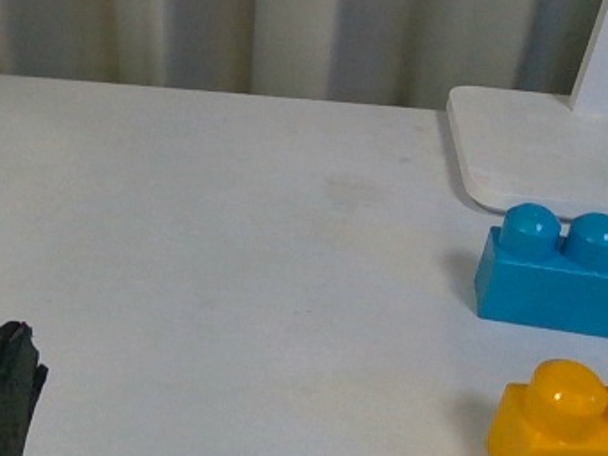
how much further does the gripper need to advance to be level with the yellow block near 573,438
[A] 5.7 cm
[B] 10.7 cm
[B] 10.7 cm
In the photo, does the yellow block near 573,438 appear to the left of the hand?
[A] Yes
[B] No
[B] No
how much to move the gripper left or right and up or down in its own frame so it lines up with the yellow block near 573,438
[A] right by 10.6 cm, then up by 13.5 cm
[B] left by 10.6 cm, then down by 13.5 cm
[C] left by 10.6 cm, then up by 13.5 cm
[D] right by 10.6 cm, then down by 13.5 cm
[D] right by 10.6 cm, then down by 13.5 cm
